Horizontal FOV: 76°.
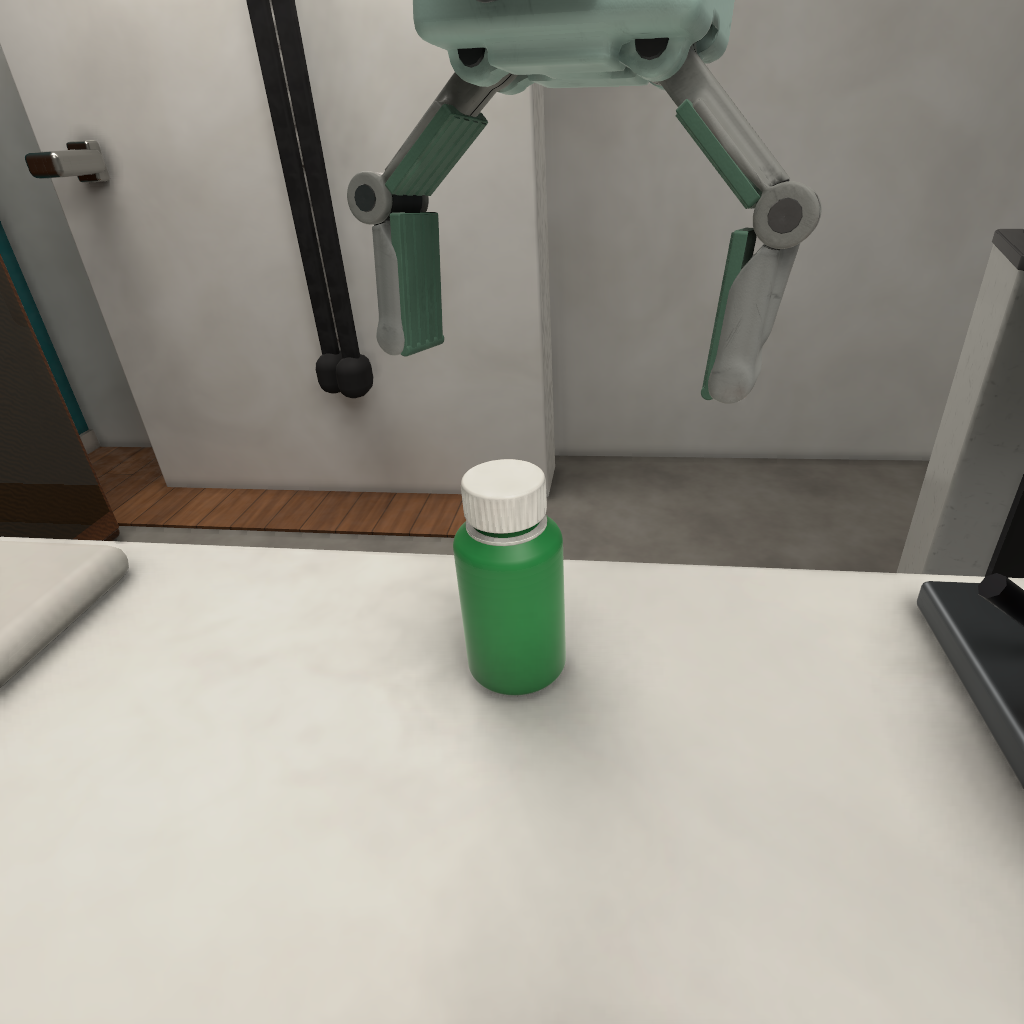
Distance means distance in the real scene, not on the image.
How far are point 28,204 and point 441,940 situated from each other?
2899 millimetres

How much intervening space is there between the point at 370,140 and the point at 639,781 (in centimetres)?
184.1

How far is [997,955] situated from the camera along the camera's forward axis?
0.166m

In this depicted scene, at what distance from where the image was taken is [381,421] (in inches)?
82.29

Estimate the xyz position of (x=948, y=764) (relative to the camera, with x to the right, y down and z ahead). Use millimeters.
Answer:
(144, 83, 215)

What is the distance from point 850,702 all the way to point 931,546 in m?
0.788

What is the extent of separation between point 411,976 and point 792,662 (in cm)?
17.5

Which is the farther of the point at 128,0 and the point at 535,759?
the point at 128,0

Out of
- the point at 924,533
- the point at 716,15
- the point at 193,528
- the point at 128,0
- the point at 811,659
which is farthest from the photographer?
the point at 193,528

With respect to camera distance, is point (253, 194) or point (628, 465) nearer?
point (253, 194)

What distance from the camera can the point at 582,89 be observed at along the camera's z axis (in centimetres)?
182.4

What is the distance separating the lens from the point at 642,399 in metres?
2.257

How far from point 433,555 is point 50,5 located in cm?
214.4

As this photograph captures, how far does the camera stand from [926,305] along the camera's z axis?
1965mm

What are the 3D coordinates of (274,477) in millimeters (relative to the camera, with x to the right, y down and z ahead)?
(-828, -120, 2270)

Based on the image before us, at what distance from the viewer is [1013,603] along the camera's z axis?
22.0 centimetres

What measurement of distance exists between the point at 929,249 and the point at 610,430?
107.5 centimetres

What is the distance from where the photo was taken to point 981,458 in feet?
2.647

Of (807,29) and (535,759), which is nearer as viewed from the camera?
(535,759)

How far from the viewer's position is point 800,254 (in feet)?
6.394

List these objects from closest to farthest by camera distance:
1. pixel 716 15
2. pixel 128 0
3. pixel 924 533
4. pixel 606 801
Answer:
pixel 716 15 → pixel 606 801 → pixel 924 533 → pixel 128 0

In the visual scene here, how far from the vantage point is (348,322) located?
1.817 metres

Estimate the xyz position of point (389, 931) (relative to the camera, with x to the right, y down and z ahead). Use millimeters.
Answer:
(-34, 116, 181)
